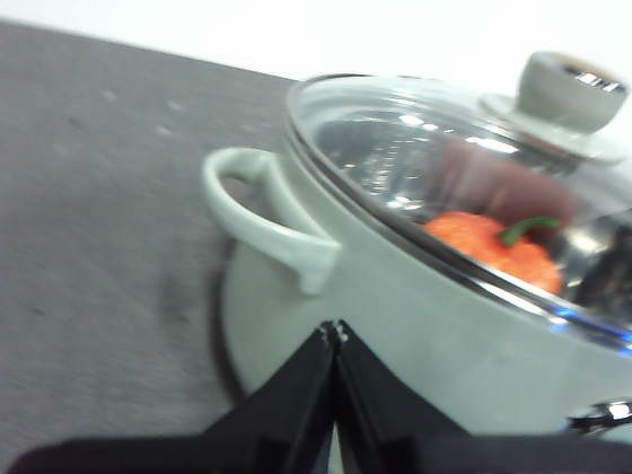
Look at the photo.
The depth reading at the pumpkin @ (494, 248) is 10.8 inches.
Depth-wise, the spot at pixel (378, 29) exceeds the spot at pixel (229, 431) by 27.1 inches.
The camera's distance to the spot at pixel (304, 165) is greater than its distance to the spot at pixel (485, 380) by 1.2 inches.
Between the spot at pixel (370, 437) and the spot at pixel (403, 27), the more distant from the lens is the spot at pixel (403, 27).
